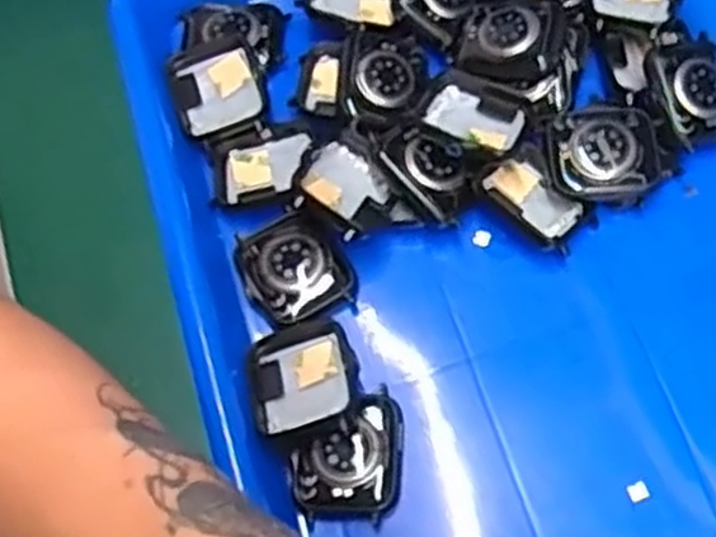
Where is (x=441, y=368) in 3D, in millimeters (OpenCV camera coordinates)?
(31, 37, 347)

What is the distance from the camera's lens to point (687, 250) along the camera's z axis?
36.4 cm

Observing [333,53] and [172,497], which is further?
[333,53]

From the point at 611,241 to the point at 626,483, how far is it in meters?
0.095

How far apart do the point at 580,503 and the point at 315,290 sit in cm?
12.3

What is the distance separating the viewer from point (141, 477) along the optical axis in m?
0.258

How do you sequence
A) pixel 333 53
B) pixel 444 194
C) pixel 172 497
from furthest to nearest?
pixel 333 53, pixel 444 194, pixel 172 497

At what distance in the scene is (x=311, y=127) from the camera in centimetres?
38.6

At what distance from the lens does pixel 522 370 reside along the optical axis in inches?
13.64

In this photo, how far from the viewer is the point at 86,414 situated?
27.8 centimetres

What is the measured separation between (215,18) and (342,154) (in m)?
0.093

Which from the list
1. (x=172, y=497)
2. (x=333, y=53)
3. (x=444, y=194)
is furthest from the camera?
(x=333, y=53)

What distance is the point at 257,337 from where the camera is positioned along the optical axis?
354 millimetres

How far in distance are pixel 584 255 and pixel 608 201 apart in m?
0.023

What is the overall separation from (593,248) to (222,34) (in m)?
0.178

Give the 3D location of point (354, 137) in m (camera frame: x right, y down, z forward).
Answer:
(-0.001, -0.051, 0.373)

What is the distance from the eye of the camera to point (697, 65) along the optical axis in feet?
1.203

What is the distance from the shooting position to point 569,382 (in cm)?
34.3

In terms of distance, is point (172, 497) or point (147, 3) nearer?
point (172, 497)

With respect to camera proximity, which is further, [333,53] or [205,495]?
[333,53]

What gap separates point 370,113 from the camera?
37.8 cm

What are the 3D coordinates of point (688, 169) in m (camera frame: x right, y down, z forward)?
(0.132, -0.039, 0.371)

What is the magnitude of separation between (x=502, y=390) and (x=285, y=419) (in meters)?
0.079
